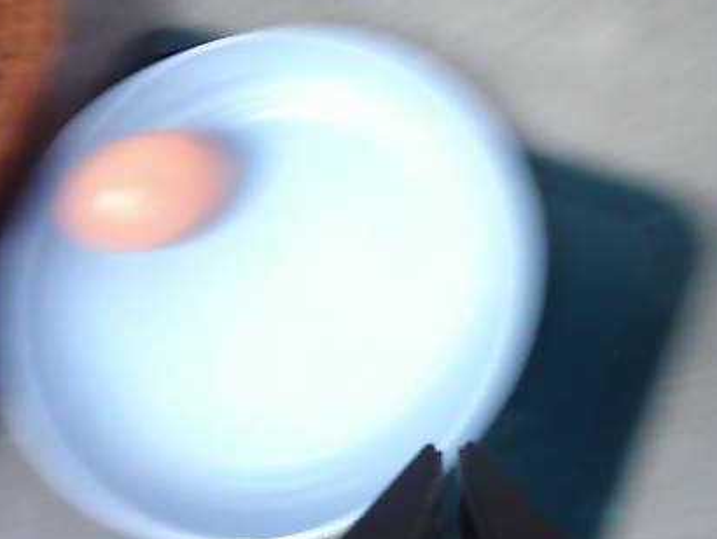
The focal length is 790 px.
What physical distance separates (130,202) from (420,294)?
0.378ft

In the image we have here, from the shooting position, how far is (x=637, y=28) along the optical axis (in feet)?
1.142

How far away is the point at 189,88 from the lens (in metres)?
0.340

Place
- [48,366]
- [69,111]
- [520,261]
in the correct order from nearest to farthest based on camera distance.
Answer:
[520,261], [48,366], [69,111]

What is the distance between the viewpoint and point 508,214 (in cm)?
30.5

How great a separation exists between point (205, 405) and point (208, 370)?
0.014 metres

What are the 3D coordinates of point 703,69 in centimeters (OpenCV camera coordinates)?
(15.3, -8.9, 33.9)

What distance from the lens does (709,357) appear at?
305 millimetres

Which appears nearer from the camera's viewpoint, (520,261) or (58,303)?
(520,261)

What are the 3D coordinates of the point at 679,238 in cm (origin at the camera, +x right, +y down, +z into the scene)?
(13.4, -1.3, 31.9)

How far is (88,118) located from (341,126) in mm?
100

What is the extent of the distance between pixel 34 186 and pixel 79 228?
49mm

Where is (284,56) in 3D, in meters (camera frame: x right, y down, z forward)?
(-0.030, -0.088, 0.333)

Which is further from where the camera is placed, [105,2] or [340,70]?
[105,2]

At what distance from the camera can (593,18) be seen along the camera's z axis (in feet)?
1.155

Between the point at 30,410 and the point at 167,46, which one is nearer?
the point at 30,410

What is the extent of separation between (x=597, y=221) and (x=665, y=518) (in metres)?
0.121

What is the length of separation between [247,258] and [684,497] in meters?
0.198

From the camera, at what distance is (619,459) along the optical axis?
0.973 feet

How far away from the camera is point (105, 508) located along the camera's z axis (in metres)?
0.299

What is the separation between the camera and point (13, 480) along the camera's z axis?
1.064ft

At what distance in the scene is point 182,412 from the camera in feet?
1.045

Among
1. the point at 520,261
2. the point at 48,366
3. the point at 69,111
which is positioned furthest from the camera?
the point at 69,111
